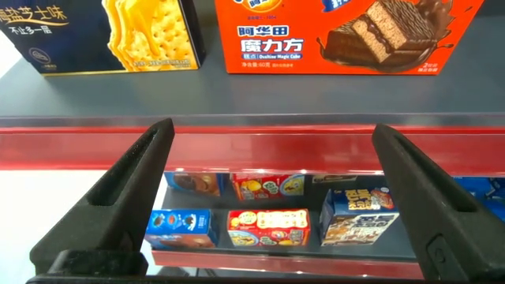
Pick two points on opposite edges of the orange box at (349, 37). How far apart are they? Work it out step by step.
Physical span ≈ 18.3 cm
Endpoints: (222, 37), (461, 37)
Span in pixels = 461 − 222 = 239 px
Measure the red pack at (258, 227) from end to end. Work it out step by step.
Physical span ≈ 14.7 cm
Endpoints: (228, 228), (309, 227)
Span in pixels = √((309 − 228)² + (228 − 227)²) = 81 px
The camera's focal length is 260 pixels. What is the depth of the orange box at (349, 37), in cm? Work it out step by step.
Depth = focal length × physical span / span in pixels = 260 × 18.3 / 239 = 19.9 cm
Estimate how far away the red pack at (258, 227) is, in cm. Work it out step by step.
Depth = focal length × physical span / span in pixels = 260 × 14.7 / 81 = 47.2 cm
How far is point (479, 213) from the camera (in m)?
0.077
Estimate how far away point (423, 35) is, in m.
0.197
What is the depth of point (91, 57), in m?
0.226
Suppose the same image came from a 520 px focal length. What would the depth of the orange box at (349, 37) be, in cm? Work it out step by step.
Depth = focal length × physical span / span in pixels = 520 × 18.3 / 239 = 39.8 cm
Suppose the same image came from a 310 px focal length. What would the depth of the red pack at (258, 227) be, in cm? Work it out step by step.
Depth = focal length × physical span / span in pixels = 310 × 14.7 / 81 = 56.3 cm
